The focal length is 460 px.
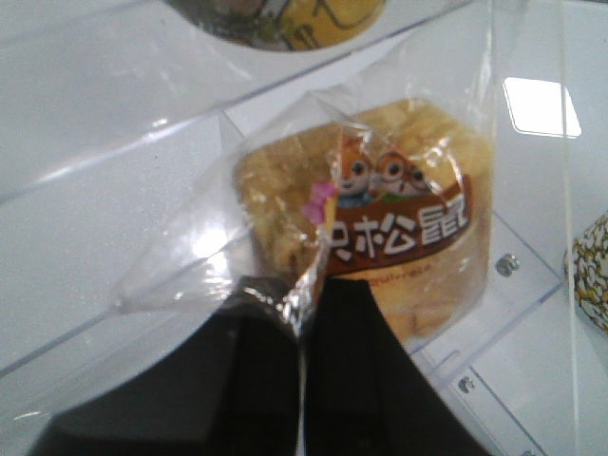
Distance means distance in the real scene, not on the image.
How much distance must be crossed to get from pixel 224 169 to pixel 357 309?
0.793 ft

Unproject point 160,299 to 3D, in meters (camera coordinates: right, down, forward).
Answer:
(-0.084, 0.054, 0.271)

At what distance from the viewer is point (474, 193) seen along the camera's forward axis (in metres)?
0.129

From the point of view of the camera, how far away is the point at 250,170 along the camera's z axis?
122 millimetres

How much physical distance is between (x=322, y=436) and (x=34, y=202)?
28.4cm

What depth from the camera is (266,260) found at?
10.9 cm

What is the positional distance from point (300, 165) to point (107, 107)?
27.5cm

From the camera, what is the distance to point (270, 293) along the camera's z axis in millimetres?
100

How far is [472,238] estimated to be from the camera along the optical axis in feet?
0.453

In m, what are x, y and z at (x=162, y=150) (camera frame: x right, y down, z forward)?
(-0.100, -0.040, 0.330)

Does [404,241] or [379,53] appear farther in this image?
[379,53]

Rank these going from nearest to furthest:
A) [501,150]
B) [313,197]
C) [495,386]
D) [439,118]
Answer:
[313,197] → [439,118] → [495,386] → [501,150]

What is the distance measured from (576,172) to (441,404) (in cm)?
35.6

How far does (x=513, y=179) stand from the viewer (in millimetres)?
360

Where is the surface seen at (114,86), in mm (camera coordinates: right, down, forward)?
(-144, -91, 355)

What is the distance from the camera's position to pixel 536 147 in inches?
14.92

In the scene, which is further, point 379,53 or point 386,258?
point 379,53

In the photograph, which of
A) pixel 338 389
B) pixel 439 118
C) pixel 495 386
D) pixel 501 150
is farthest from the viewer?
pixel 501 150

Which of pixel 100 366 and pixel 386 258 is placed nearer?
pixel 386 258

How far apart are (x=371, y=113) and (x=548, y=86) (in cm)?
36.3

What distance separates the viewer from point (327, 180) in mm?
115

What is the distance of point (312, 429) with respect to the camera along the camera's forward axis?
7.7cm

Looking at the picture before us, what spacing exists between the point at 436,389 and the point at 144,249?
192 mm
